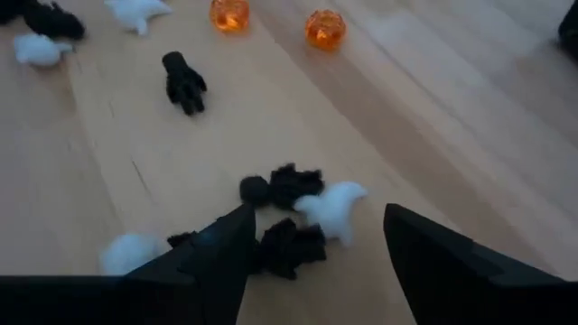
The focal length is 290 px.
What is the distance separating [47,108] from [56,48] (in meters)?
0.04

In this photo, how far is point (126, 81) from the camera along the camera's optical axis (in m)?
0.15

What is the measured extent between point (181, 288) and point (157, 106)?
12.0 cm

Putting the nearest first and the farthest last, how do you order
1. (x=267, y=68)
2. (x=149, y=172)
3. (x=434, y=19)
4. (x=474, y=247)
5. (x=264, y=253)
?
(x=474, y=247)
(x=264, y=253)
(x=149, y=172)
(x=267, y=68)
(x=434, y=19)

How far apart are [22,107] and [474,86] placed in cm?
23.6

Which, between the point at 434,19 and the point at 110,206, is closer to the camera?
the point at 110,206

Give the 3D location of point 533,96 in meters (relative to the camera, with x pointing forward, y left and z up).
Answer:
(0.160, -0.132, 0.037)

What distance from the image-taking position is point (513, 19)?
188mm

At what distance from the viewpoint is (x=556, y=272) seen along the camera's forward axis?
0.12 metres

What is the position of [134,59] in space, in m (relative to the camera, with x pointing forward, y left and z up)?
(0.161, 0.087, 0.058)

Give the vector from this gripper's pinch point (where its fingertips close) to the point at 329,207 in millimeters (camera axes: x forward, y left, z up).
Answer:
(11, -5, 1)

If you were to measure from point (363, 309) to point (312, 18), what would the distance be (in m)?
0.15

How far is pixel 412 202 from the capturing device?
0.13m

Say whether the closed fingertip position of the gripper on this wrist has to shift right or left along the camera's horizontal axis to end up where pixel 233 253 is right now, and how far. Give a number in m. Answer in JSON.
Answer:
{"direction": "left", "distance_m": 0.026}

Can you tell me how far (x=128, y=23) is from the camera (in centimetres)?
16.5

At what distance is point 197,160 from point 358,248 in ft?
0.27

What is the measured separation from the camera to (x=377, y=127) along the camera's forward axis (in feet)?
0.48

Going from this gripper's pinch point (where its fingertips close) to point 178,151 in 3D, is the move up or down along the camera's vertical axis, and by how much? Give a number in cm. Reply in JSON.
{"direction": "up", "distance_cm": 2.4}

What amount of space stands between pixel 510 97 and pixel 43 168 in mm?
235

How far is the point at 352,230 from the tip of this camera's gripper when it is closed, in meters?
0.02

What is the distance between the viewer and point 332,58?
16.6 cm

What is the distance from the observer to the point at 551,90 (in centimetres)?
16.2

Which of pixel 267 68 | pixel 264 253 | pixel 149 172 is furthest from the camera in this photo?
pixel 267 68

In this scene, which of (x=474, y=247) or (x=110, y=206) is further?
(x=110, y=206)

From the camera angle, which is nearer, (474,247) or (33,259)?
(474,247)

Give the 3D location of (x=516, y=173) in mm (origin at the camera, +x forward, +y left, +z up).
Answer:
(138, -106, -5)

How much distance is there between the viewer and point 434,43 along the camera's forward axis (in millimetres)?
175
